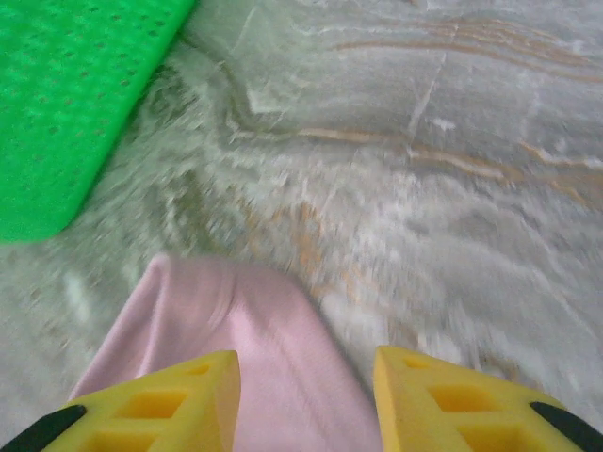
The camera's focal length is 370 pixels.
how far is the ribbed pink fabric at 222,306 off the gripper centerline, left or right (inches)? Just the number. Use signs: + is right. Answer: -1.4
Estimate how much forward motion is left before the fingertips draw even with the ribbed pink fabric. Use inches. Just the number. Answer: 2.5
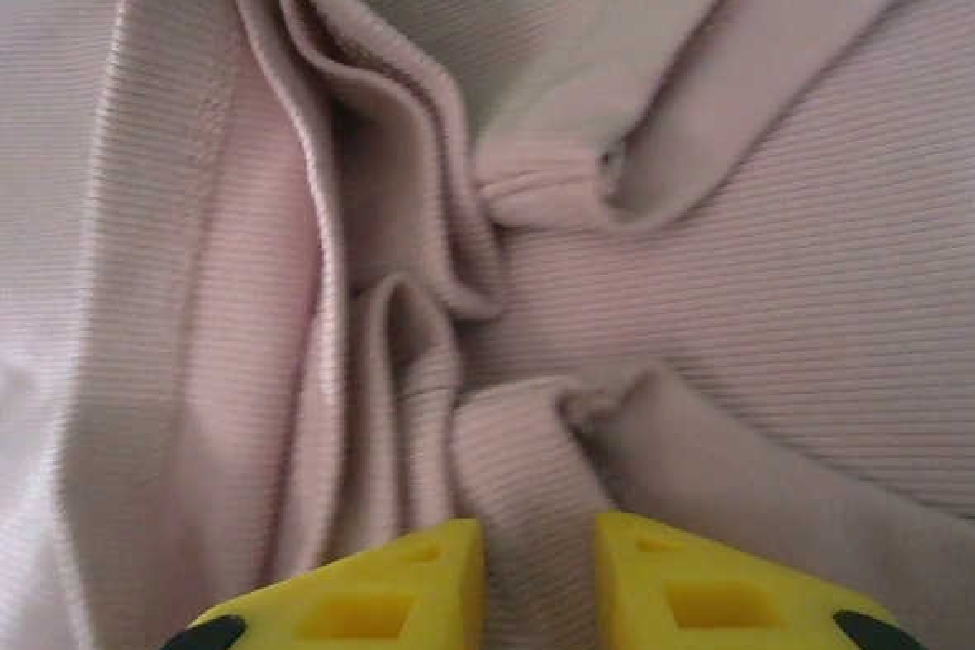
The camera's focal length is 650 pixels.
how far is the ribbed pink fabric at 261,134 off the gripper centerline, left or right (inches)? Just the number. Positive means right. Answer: -1.9
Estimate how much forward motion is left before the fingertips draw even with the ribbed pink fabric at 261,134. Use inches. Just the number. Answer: 1.7
